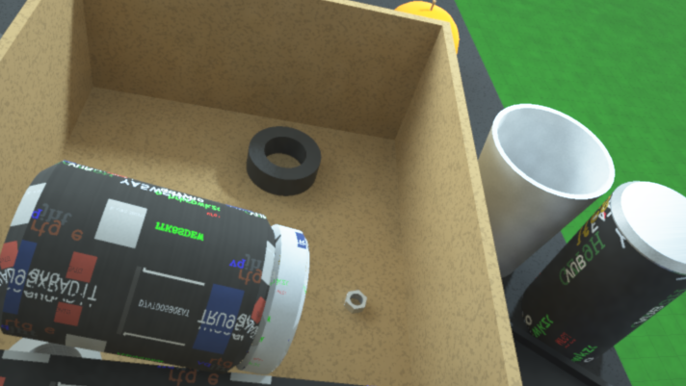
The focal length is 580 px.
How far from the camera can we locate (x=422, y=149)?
40.9 centimetres

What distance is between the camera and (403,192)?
1.450 ft

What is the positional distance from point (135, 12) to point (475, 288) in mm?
298

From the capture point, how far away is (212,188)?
41.6cm

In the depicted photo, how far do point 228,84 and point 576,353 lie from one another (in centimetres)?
31.8

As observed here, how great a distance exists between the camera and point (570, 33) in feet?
7.493

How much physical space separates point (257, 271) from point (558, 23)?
238.7cm

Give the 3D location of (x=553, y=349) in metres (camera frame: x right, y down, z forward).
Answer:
(0.141, 0.105, 0.386)

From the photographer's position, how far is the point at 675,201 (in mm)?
338

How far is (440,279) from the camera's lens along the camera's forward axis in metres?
0.334

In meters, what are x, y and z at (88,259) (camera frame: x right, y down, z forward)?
(-0.089, 0.023, 0.202)

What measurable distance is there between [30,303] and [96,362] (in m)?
0.048

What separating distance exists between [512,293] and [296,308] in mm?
243

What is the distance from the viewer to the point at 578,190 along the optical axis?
1.275 feet

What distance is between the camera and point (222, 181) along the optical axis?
1.386ft

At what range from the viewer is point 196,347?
0.720 ft

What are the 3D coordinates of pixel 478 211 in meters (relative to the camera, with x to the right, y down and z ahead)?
(0.070, 0.009, 0.298)
